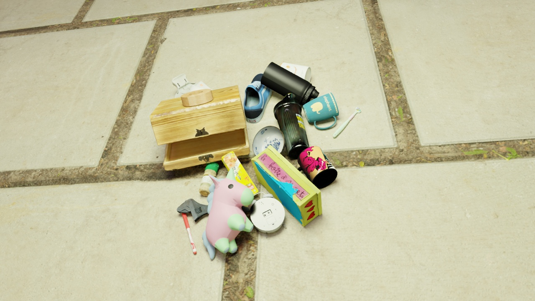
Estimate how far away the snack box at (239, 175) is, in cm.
114.6
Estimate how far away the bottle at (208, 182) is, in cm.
118.8
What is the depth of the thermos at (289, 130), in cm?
125.0
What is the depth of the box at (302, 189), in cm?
108.1
